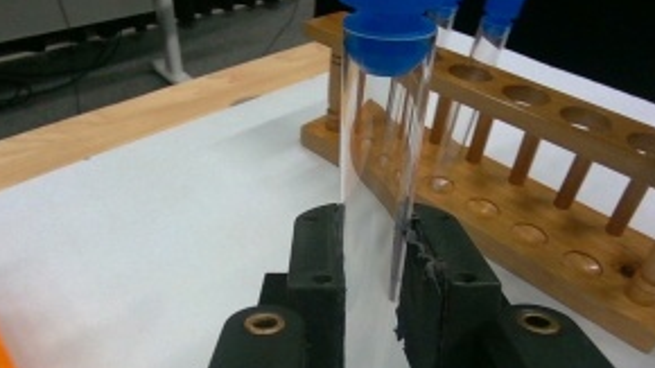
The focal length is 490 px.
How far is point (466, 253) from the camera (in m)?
0.082
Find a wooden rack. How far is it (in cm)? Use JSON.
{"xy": [622, 276], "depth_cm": 24.4}
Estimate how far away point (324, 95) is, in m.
0.404
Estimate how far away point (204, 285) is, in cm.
24.6
